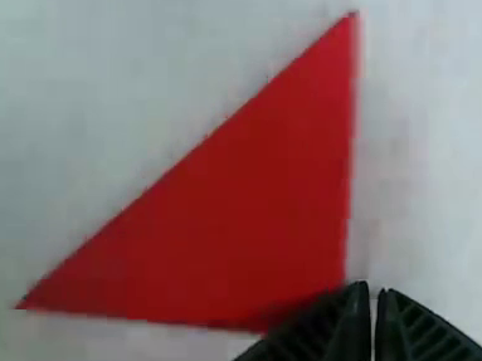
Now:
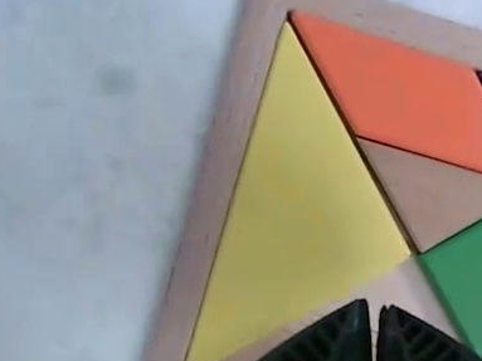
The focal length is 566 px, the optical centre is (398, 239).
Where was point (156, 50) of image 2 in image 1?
hidden
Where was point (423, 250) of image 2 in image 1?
out of view
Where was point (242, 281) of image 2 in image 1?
out of view
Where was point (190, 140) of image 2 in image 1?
out of view
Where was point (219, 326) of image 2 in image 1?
out of view
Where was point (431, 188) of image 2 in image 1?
out of view
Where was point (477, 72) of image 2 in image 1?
out of view
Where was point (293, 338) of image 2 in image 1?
on the gripper
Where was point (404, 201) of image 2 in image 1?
out of view
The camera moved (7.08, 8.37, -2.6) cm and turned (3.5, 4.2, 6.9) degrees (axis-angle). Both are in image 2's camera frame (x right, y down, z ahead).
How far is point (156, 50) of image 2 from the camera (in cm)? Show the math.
Same point in image 1: hidden, so can't triangulate
Depth by eye ≈ 15.6 cm
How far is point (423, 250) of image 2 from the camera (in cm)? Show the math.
Same point in image 1: out of view, so can't triangulate
Depth by eye ≈ 15.4 cm
